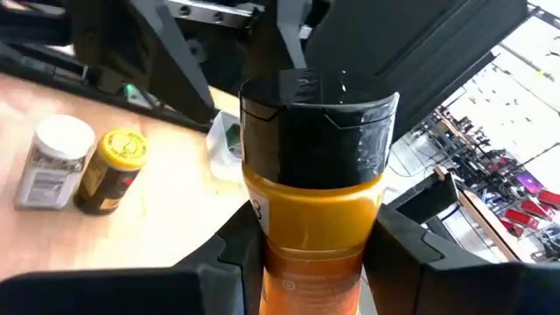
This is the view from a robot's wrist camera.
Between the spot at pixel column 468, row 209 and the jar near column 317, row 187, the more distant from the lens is the spot at pixel column 468, row 209.
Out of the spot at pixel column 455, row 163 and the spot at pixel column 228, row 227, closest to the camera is the spot at pixel column 228, row 227.
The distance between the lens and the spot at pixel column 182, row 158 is 49.4 cm.
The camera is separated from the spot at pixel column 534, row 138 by 288.4 cm.
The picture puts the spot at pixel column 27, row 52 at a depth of 39.3 cm.
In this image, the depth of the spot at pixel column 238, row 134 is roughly 52.0 cm.
